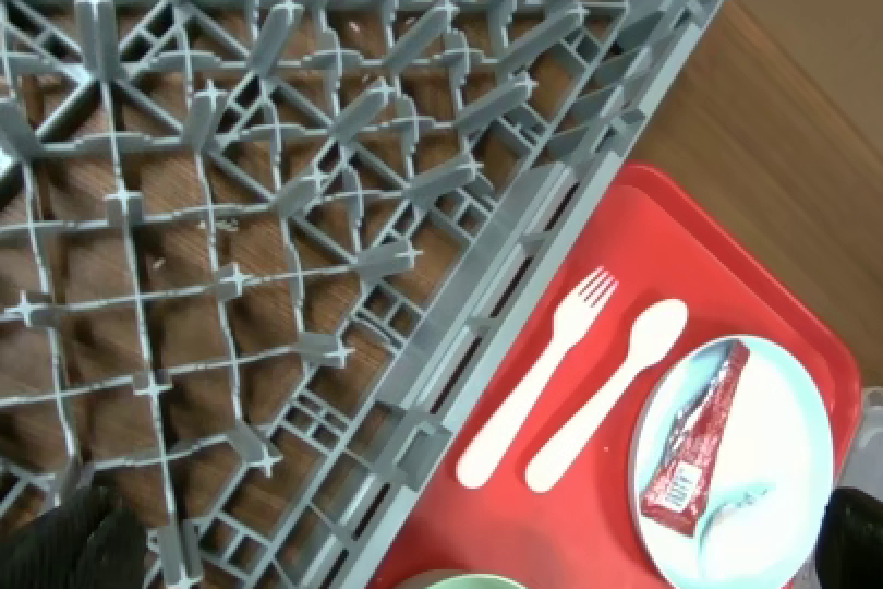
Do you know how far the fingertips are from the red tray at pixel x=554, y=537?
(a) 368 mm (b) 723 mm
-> (a) 368 mm
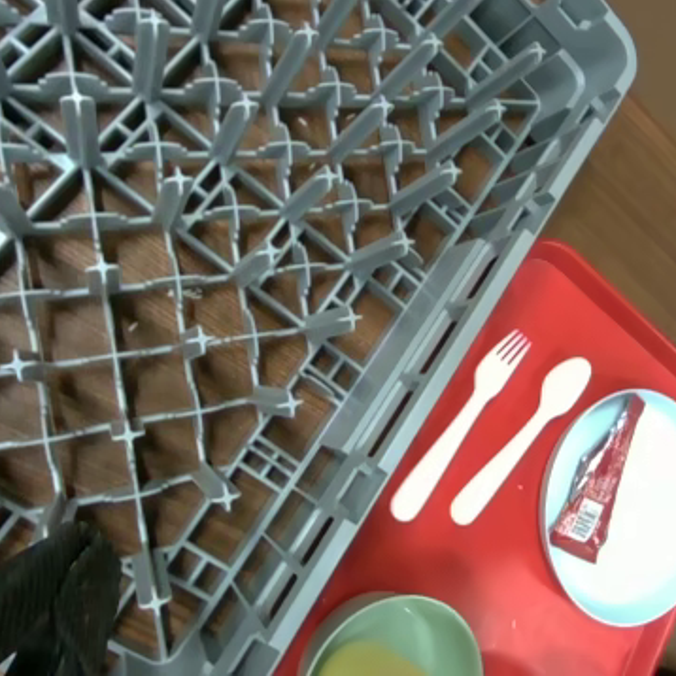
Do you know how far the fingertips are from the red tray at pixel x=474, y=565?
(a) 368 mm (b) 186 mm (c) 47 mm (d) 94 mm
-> (a) 368 mm
